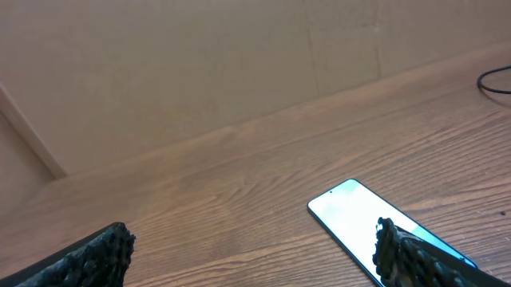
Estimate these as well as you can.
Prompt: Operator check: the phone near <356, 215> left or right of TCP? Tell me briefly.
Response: Pretty sure it's right.

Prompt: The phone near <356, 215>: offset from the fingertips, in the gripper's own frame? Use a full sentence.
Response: It's 4.4 inches to the right, 5.0 inches down and 6.1 inches forward in the gripper's frame.

